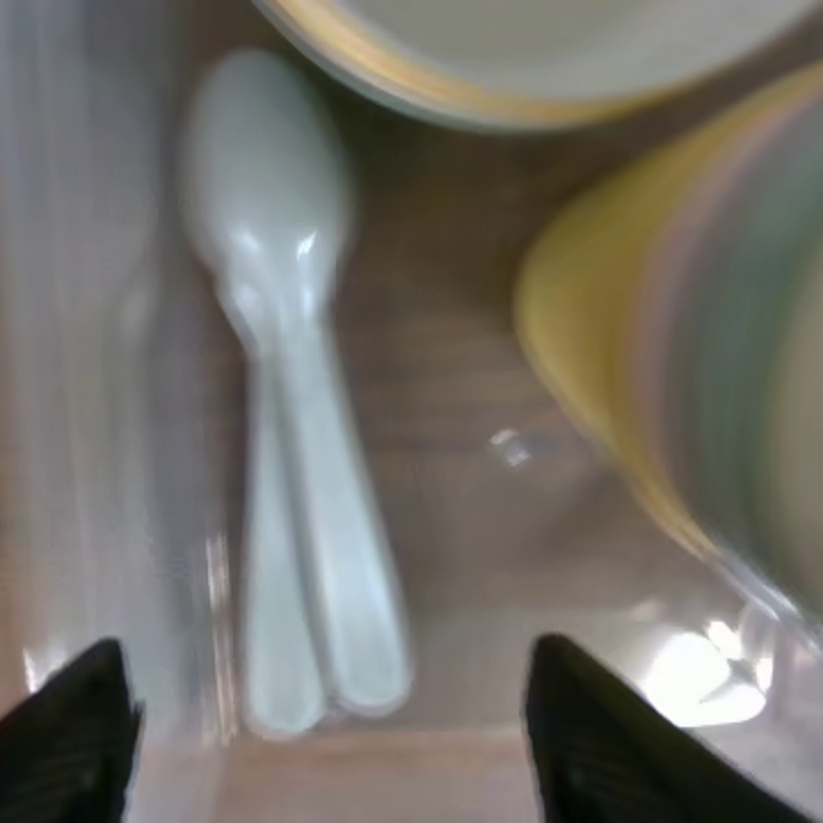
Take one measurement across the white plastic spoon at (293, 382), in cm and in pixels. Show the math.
Real size ≈ 17.0 cm
Endpoints: (251, 51), (334, 695)
Size in pixels = √((334 - 251)² + (695 - 51)²) = 649 px
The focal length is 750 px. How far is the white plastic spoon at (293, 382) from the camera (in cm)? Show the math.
Distance = focal length · real size / size in pixels = 750 · 17.0 / 649 = 19.6 cm
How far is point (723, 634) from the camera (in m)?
0.21
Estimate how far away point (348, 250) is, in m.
0.19
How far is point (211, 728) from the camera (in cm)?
20.8
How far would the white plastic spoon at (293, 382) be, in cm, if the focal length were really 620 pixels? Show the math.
Distance = focal length · real size / size in pixels = 620 · 17.0 / 649 = 16.2 cm
